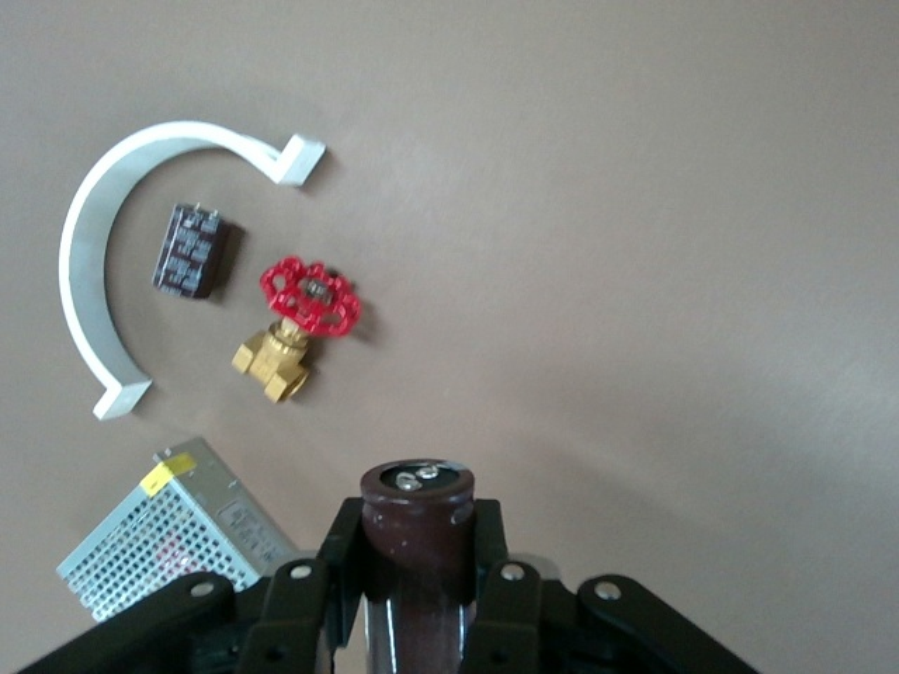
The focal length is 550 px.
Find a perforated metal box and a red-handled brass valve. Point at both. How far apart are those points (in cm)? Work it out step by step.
Perforated metal box: at (188, 520), depth: about 28.8 cm
Red-handled brass valve: at (316, 301), depth: about 26.5 cm
Gap across the image: about 13.7 cm
Depth gap = 28.8 - 26.5 = 2.3 cm
Straight-line distance = sqrt(gap across the image^2 + depth gap^2) = sqrt(13.7^2 + 2.3^2) = 13.9 cm
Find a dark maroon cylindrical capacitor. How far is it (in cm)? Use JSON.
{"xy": [419, 499], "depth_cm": 13.5}
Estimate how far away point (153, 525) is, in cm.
29.3
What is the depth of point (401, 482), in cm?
14.4
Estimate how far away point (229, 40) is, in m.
0.298
